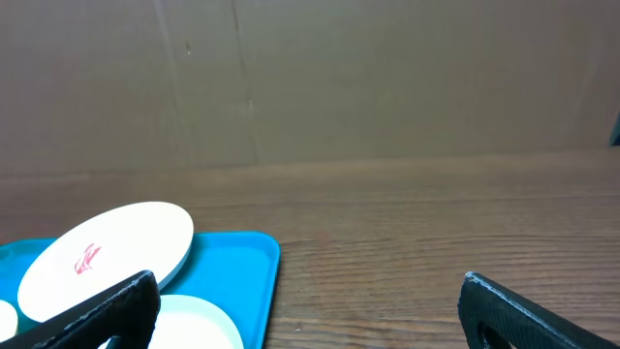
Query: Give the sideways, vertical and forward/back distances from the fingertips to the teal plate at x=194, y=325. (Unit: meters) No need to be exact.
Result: left: 0.11 m / down: 0.18 m / forward: 0.14 m
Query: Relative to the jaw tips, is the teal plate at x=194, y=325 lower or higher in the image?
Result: lower
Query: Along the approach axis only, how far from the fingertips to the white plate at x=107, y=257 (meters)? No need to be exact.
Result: 0.24 m
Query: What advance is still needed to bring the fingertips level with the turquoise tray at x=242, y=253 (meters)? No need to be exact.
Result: 0.24 m
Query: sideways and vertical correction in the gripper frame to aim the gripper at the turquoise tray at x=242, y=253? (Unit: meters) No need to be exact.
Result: left: 0.08 m / down: 0.18 m
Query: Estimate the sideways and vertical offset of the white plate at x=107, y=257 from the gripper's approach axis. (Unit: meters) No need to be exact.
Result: left: 0.26 m / down: 0.19 m
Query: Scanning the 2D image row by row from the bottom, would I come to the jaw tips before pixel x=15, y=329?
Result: no
